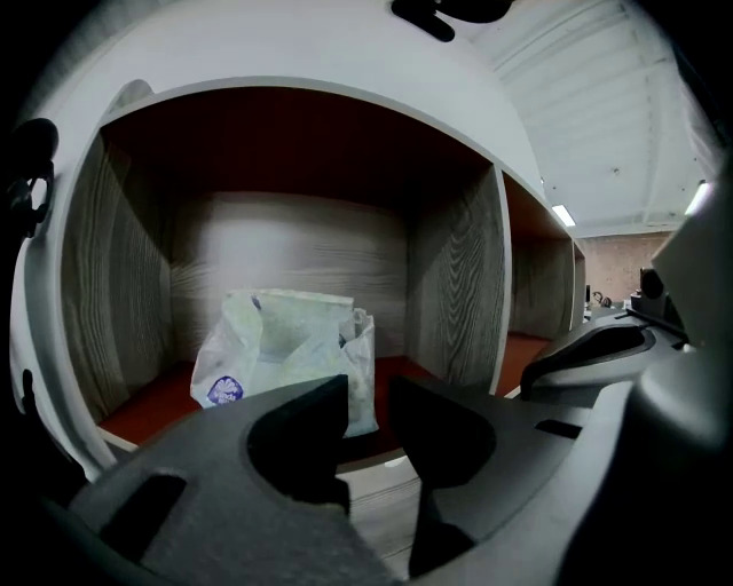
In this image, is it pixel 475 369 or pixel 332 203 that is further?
pixel 332 203

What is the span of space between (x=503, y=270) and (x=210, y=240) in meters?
0.279

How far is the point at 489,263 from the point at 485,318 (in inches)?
1.73

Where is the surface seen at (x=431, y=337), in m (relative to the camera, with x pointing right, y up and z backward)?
(0.072, -0.051, -0.186)

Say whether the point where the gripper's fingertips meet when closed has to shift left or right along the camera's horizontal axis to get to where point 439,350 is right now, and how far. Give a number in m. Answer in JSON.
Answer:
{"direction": "right", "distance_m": 0.068}

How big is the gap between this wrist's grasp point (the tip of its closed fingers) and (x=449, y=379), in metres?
0.094

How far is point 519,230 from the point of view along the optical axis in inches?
9.05

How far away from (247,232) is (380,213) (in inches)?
6.32

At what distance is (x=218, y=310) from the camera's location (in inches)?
6.09

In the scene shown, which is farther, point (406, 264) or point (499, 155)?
point (499, 155)

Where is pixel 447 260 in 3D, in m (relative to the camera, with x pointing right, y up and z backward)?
(0.080, 0.032, -0.163)

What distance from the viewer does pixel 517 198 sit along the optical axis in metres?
0.141

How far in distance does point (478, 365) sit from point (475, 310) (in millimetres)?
47

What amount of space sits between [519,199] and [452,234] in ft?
0.321

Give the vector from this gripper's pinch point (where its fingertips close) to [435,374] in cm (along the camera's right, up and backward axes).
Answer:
(6.8, -3.9, -6.5)

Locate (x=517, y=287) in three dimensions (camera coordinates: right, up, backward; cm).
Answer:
(34.5, 1.0, -32.8)

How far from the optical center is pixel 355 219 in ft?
0.661

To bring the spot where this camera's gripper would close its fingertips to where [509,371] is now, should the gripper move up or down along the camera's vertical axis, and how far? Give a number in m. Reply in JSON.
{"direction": "down", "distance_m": 0.044}

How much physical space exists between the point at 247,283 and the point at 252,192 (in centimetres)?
10.3

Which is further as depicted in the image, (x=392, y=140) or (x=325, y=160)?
(x=325, y=160)

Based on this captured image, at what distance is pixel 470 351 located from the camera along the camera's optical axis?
0.443 ft

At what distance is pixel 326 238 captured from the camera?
192 millimetres

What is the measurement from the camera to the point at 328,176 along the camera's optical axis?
0.146 metres

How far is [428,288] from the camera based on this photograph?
19.1cm

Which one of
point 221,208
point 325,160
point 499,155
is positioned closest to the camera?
point 325,160

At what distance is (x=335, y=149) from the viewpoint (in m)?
0.107

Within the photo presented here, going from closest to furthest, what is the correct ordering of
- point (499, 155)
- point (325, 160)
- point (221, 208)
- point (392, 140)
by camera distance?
point (392, 140) → point (325, 160) → point (221, 208) → point (499, 155)
